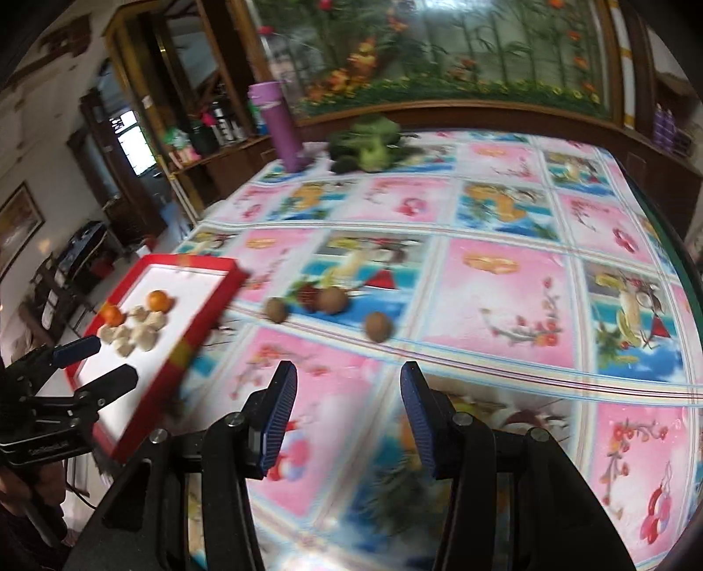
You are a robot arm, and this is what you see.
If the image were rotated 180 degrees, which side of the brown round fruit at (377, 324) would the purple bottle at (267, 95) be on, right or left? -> Right.
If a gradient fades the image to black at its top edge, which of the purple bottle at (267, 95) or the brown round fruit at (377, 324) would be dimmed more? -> The purple bottle.
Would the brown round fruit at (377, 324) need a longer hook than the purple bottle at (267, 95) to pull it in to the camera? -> No.
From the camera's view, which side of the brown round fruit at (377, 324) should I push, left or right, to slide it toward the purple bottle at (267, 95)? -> Right.
